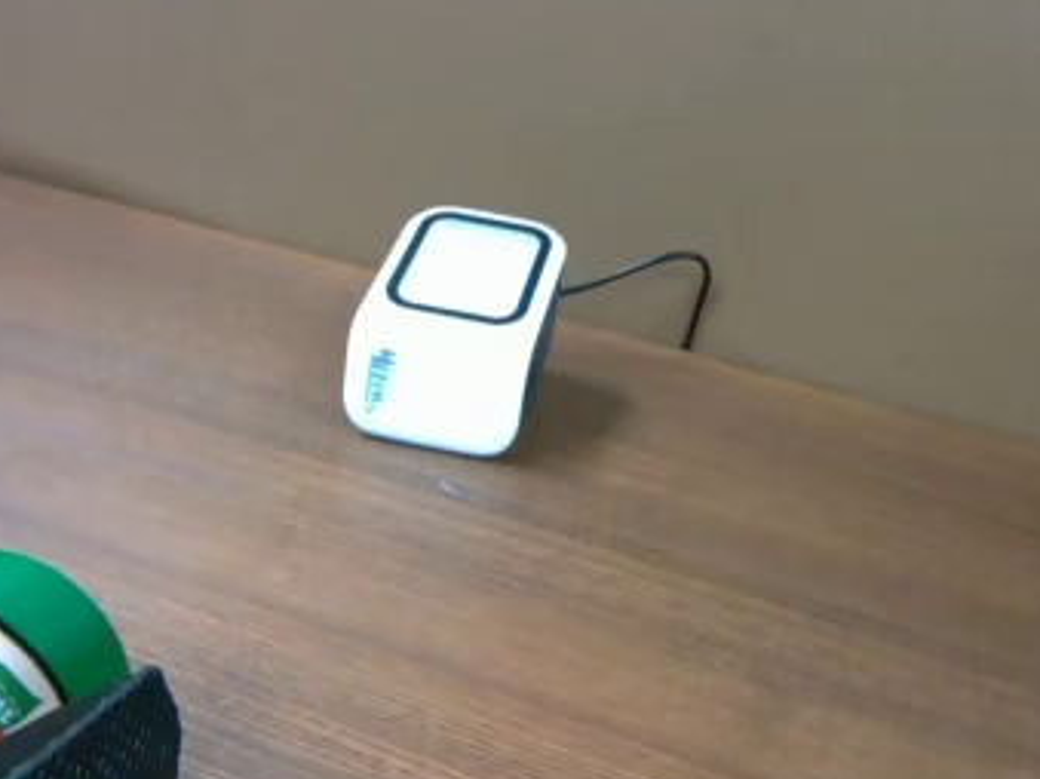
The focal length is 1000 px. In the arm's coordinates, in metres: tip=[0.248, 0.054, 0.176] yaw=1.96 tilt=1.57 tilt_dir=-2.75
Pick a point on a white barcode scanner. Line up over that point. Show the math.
White barcode scanner: at (455, 338)
Spot straight below the gripper: below the image
Error right in the image ≈ -0.078 m
Error up in the image ≈ 0.370 m
Image right, in the arm's axes = (cos(yaw), sin(yaw)) = (cos(1.96), sin(1.96)) = (-0.379, 0.925)
Image up, in the arm's axes = (-sin(yaw), cos(yaw)) = (-0.925, -0.379)
Move = error right × image right + error up × image up = -0.078 × (-0.379, 0.925) + 0.370 × (-0.925, -0.379) = (-0.313, -0.212) m
Target = tip + move = (0.248, 0.054) + (-0.313, -0.212) = (-0.065, -0.158) m
Distance to move = √((-0.313)² + (-0.212)²) = 0.378 m
Lined up already (within 0.02 m)? 0.378 ≥ 0.02, so no
